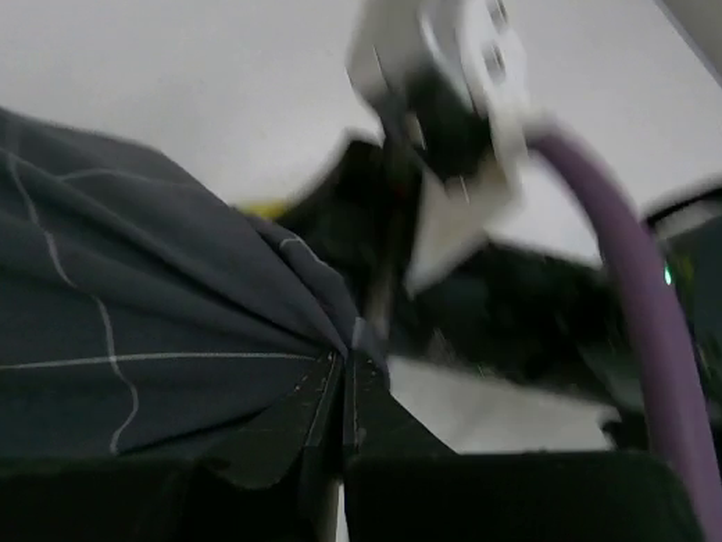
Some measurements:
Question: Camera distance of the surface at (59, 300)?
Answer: approximately 8.8 inches

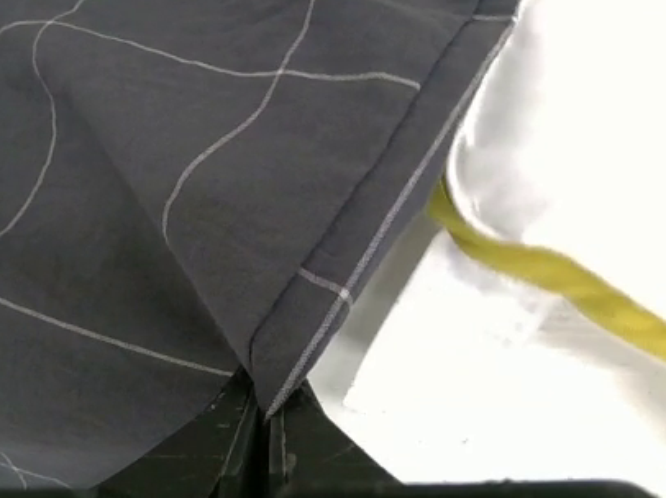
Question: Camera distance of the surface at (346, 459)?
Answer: approximately 3.4 inches

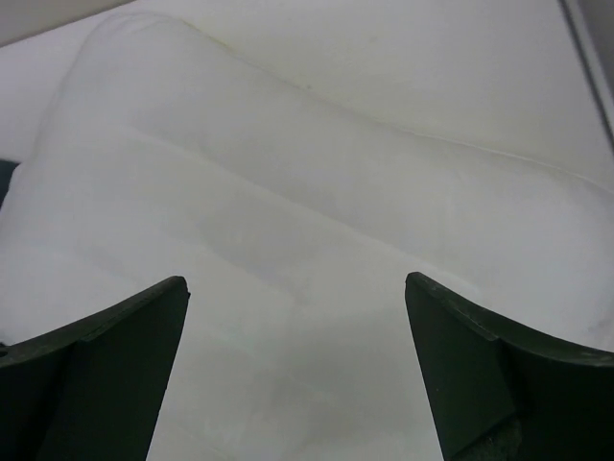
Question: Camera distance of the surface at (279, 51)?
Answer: approximately 16.4 inches

